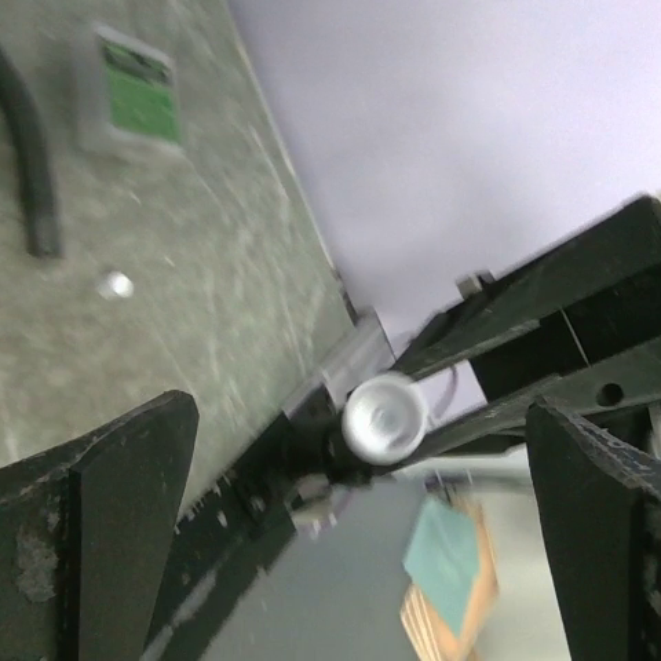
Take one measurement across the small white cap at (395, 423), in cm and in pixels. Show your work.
Physical span ≈ 2.7 cm
Endpoints: (348, 400), (423, 437)
Apparent span = √((423 − 348)² + (437 − 400)²) = 84 px
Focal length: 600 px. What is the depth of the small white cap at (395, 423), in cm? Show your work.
Distance from the camera = focal length × physical span ÷ apparent span = 600 × 2.7 ÷ 84 = 19.3 cm
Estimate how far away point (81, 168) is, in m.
0.527
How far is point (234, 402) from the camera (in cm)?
64.9
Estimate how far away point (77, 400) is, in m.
0.494
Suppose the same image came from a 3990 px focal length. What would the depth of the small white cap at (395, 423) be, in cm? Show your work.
Distance from the camera = focal length × physical span ÷ apparent span = 3990 × 2.7 ÷ 84 = 128.2 cm
